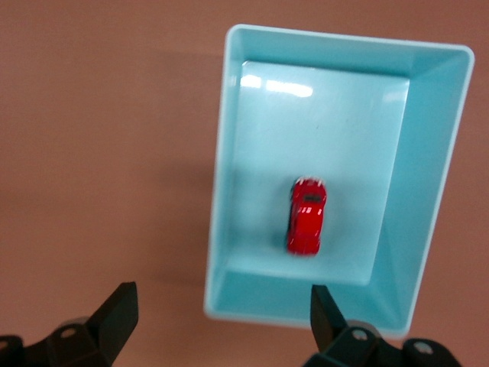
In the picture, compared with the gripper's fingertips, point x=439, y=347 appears lower.
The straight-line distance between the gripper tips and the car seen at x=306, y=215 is 22.0 cm.
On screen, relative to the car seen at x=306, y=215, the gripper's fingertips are lower.
